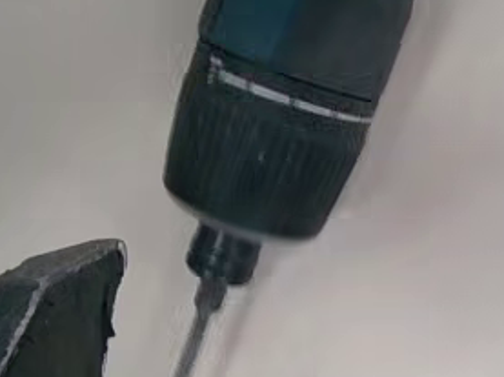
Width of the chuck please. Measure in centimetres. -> 1.4 cm.
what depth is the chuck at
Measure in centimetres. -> 15.1 cm.
